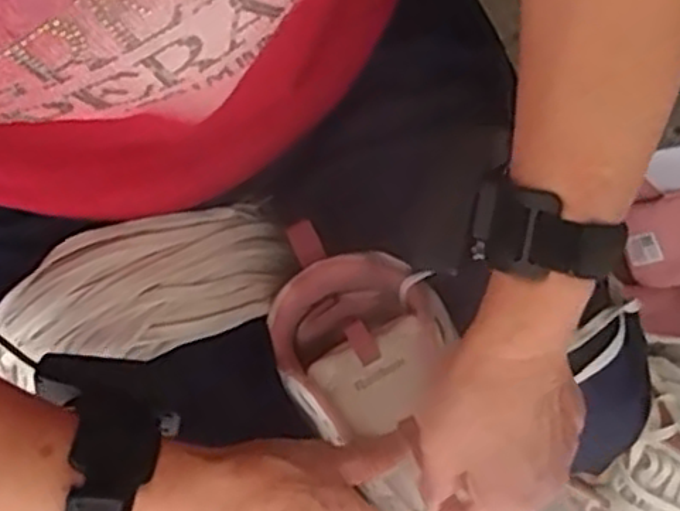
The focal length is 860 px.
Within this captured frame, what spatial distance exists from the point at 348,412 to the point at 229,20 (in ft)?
0.802

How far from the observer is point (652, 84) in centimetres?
32.2

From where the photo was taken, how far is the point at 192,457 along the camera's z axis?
1.214 ft

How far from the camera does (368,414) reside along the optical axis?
461mm

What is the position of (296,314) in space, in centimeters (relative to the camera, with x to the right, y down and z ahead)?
(-2.5, 3.4, 49.8)

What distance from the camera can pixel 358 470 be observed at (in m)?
0.435

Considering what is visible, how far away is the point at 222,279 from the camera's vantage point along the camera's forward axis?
0.489m

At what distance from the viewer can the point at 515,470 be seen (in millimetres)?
365

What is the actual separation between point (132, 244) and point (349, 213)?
0.432ft

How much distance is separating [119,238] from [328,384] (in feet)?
0.459

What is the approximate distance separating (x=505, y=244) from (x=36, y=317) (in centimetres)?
26.3

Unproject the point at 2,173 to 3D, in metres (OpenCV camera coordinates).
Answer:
(-0.158, -0.038, 0.403)

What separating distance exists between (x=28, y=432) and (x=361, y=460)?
6.65 inches

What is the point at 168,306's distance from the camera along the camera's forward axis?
468 millimetres

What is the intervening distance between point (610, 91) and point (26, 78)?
201mm

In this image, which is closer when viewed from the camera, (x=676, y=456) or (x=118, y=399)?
(x=118, y=399)

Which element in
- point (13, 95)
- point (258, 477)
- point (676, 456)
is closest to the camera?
point (13, 95)

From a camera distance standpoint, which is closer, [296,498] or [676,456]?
[296,498]

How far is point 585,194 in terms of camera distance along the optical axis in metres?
0.331

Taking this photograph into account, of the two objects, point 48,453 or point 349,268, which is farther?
point 349,268

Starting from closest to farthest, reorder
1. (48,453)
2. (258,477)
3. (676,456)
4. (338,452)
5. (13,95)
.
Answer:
1. (13,95)
2. (48,453)
3. (258,477)
4. (338,452)
5. (676,456)

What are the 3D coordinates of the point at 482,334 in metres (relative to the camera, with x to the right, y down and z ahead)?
(0.059, 0.033, 0.354)

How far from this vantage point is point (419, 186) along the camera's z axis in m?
0.515
